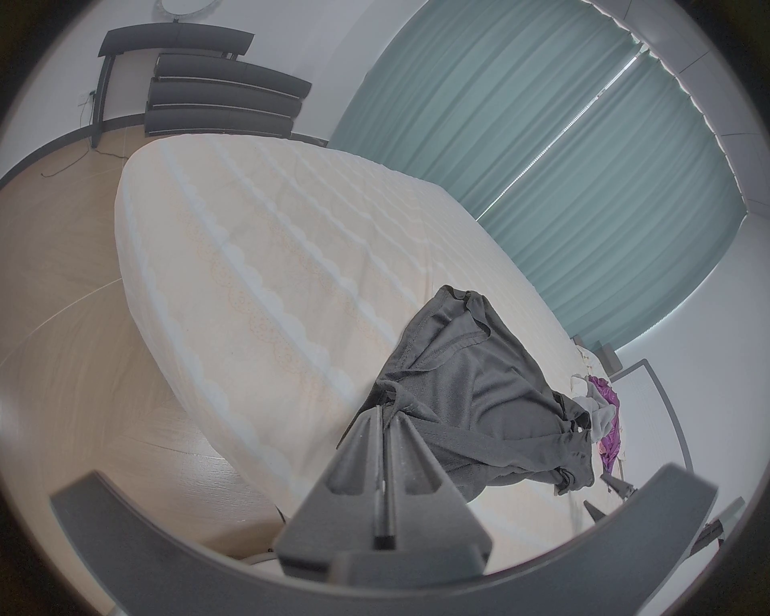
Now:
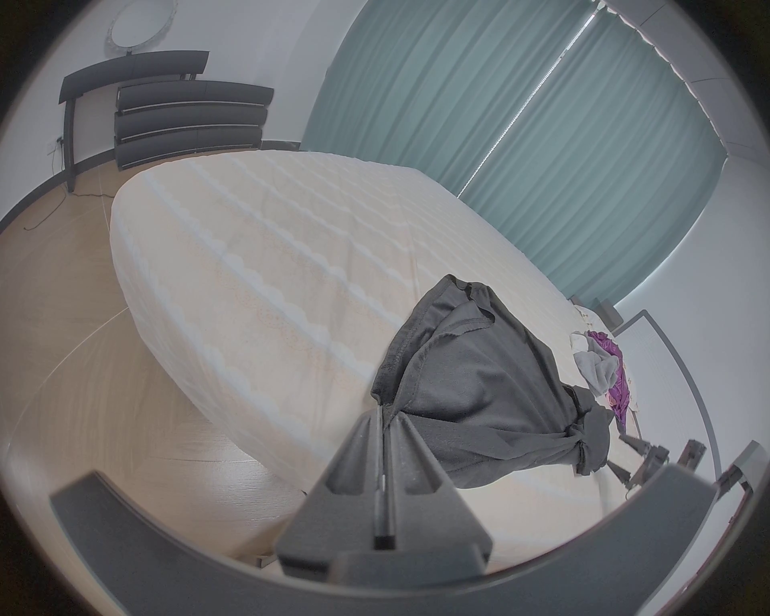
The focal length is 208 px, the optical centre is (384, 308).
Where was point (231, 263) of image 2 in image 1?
[230, 255]
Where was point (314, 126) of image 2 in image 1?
[345, 127]
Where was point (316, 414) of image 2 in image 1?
[301, 450]
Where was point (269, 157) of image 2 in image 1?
[295, 147]
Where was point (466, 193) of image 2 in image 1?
[485, 218]
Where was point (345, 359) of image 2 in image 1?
[343, 390]
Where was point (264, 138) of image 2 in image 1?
[293, 131]
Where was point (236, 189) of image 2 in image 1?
[253, 175]
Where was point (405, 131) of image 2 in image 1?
[434, 147]
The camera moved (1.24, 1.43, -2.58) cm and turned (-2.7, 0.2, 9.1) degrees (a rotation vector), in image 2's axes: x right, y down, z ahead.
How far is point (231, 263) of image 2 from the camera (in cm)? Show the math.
In image 1: (230, 255)
Lens distortion: too large to triangulate
Depth by eye ≈ 17.6 cm
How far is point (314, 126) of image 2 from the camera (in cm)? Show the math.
In image 1: (345, 127)
Lens distortion: too large to triangulate
Depth by eye ≈ 153.2 cm
